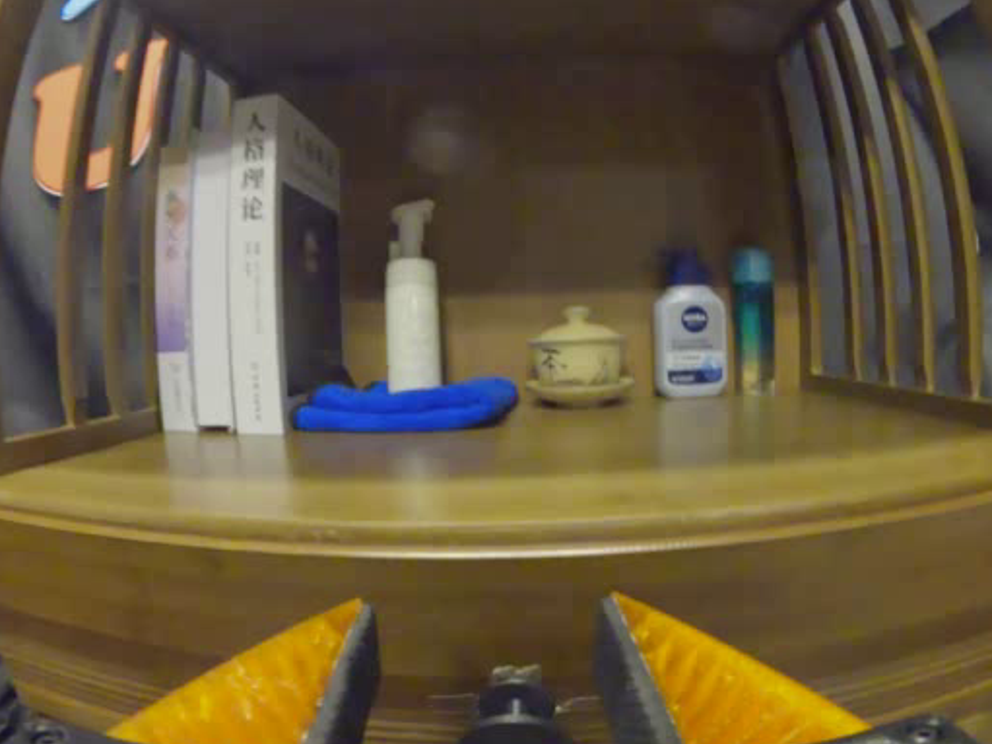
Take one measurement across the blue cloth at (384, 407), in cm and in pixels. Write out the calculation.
True size ≈ 15.6 cm
Opposite edges: (297, 412), (516, 401)
Apparent size = √((516 - 297)² + (412 - 401)²) = 219 px
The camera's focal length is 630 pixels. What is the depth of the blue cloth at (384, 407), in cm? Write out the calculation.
Distance = focal length · true size / apparent size = 630 · 15.6 / 219 = 44.9 cm
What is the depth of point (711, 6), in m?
0.445
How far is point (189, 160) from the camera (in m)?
0.397
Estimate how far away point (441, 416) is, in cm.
41.7
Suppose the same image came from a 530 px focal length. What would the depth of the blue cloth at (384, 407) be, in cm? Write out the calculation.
Distance = focal length · true size / apparent size = 530 · 15.6 / 219 = 37.8 cm
